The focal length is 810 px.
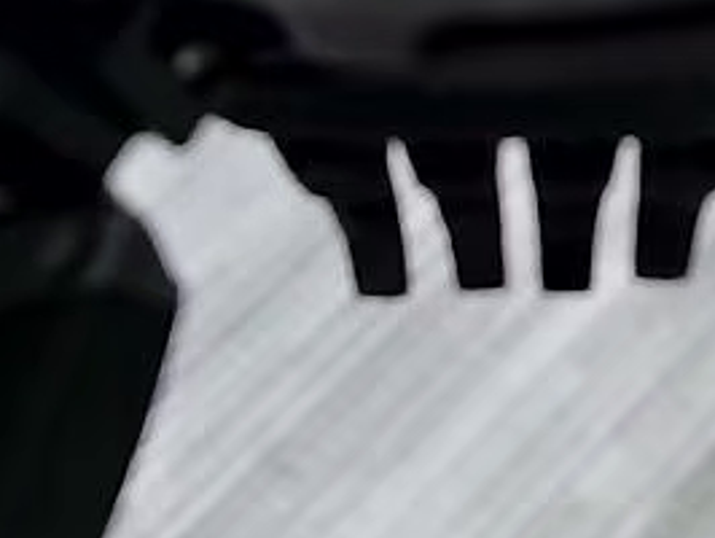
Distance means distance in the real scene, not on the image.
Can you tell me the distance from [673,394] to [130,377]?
1.911 feet

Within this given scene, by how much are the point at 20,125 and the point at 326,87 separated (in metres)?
0.03

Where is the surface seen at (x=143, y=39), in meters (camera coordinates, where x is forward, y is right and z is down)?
(0.071, -0.016, -0.018)

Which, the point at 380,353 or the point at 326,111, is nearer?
the point at 326,111

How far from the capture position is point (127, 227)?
0.09m

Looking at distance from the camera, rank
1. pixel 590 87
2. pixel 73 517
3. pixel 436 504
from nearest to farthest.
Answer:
pixel 590 87 < pixel 73 517 < pixel 436 504

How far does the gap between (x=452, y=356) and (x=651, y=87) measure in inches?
23.52

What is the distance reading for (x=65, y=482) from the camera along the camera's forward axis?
0.10m

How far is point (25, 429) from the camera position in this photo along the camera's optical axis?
0.09m

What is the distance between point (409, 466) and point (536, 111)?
59.2 centimetres

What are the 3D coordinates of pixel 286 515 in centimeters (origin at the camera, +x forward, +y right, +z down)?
(65.0, -5.4, 19.2)

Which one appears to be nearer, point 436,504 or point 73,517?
point 73,517

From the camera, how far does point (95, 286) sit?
8.6 centimetres

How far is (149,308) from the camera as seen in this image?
0.306 ft

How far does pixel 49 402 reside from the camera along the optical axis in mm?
89

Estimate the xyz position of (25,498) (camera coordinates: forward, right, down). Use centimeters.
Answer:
(9.2, -3.3, 2.4)

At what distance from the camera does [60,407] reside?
0.295 feet

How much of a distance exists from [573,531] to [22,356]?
577 mm

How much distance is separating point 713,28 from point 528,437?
59.4cm

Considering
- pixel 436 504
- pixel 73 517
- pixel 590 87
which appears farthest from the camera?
pixel 436 504

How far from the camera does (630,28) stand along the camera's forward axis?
60mm

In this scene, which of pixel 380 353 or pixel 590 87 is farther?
pixel 380 353

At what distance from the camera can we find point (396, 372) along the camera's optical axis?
26.14 inches
